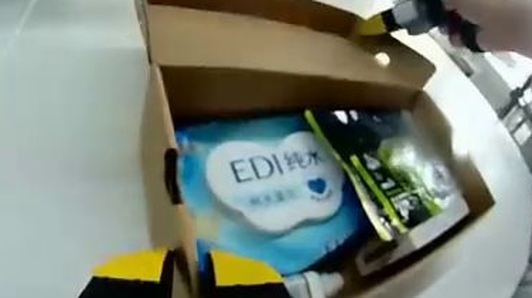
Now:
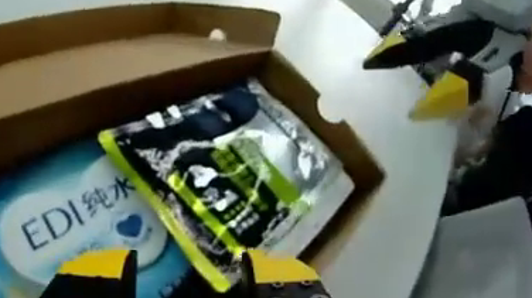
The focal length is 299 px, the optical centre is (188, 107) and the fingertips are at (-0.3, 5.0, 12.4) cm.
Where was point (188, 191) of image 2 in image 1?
[364, 170]
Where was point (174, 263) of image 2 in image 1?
[344, 223]
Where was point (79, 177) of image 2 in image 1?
[281, 139]
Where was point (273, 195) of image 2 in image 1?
[418, 193]
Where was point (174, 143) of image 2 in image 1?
[353, 135]
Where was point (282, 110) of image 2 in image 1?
[424, 139]
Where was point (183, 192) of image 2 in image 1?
[360, 170]
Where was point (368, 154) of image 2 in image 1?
[484, 184]
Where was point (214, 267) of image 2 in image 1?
[381, 226]
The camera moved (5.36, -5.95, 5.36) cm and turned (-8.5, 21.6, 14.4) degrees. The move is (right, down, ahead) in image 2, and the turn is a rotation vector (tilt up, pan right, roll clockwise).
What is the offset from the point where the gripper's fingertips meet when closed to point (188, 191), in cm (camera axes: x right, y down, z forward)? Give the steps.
In image 1: (364, 170)
Lens distortion: significant, but it mostly cancels in the depth
Corrected for the turn = (364, 170) rotated by (8.5, -21.6, -14.4) degrees = (238, 93)
Parallax in y = 93 − 191 = -98 px
Pixels from centre = 93 − 107 = -14 px
Depth = (focal length × move down − pixels from centre × move ahead) ÷ parallax = (299 × (-5.95) − (-14) × 5.36) ÷ (-98) = (-1779.05 − (-75.04)) ÷ (-98) = -1704.01 ÷ (-98) = 17.4 cm
Right of the camera = (x − centre x) × depth ÷ focal length = (188 − 188) × 17.4 ÷ 299 = 0.0 cm
Down from the camera = (y − centre y) × depth ÷ focal length = (191 − 107) × 17.4 ÷ 299 = 4.9 cm
From the fingertips = (right, down, depth) − fingertips = (0.0, 4.9, 17.4) − (-0.3, 5.0, 12.4) = (0.3, -0.1, 5.0) cm
If I closed now, would that point be between the fingertips? no
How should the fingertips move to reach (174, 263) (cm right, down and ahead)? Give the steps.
In image 1: (344, 223)
Lens distortion: significant, but it mostly cancels in the depth
Corrected for the turn = (344, 223) rotated by (8.5, -21.6, -14.4) degrees = (232, 141)
Parallax in y = 141 − 263 = -122 px
Pixels from centre = 141 − 107 = 34 px
Depth = (focal length × move down − pixels from centre × move ahead) ÷ parallax = (299 × (-5.95) − 34 × 5.36) ÷ (-122) = (-1779.05 − 182.24) ÷ (-122) = -1961.29 ÷ (-122) = 16.1 cm
Right of the camera ≈ -0.8 cm
Down from the camera ≈ 9.3 cm
From the fingertips = (right, down, depth) − fingertips = (-0.8, 9.3, 16.1) − (-0.3, 5.0, 12.4) = (-0.5, 4.3, 3.7) cm
If I closed now, would that point be between the fingertips? no
